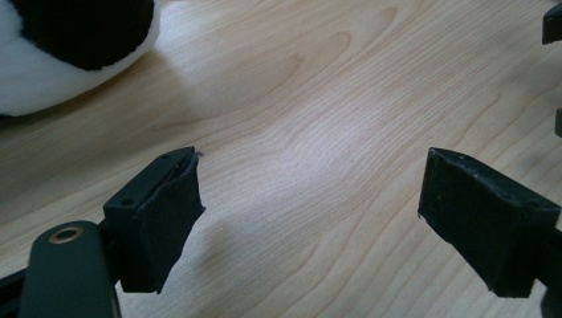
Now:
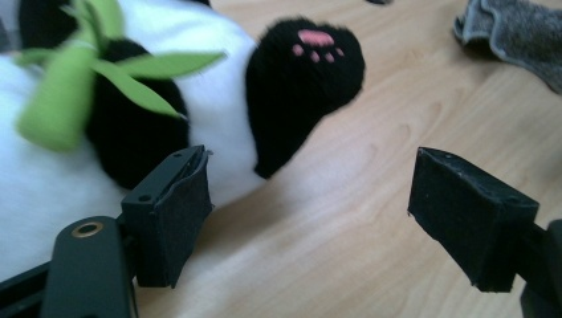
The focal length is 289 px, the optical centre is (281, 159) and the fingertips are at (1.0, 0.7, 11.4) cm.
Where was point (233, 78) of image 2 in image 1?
out of view
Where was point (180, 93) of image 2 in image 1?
out of view
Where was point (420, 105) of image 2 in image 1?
[369, 10]
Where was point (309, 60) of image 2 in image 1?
out of view
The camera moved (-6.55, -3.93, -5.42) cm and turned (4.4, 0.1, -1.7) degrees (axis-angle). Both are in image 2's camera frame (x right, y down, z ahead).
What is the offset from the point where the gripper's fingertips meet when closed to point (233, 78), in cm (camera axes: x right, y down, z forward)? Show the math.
In image 1: out of view, so can't triangulate
Depth ~ 13.3 cm
Right of the camera = (x - centre x) * depth / focal length = (233 - 281) * 13.3 / 289 = -2.2 cm
Down from the camera = (y - centre y) * depth / focal length = (78 - 159) * 13.3 / 289 = -3.7 cm
From the fingertips = (right, down, depth) - fingertips = (-2.2, -3.7, 13.3) - (1.0, 0.7, 11.4) = (-3.2, -4.4, 1.9) cm
Is that point where the fingertips would close? no
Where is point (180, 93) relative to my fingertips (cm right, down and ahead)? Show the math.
In image 1: out of view, so can't triangulate
Depth ~ 12.1 cm
Right of the camera = (x - centre x) * depth / focal length = (180 - 281) * 12.1 / 289 = -4.2 cm
Down from the camera = (y - centre y) * depth / focal length = (93 - 159) * 12.1 / 289 = -2.8 cm
From the fingertips = (right, down, depth) - fingertips = (-4.2, -2.8, 12.1) - (1.0, 0.7, 11.4) = (-5.2, -3.5, 0.7) cm
Is that point where the fingertips would close? no
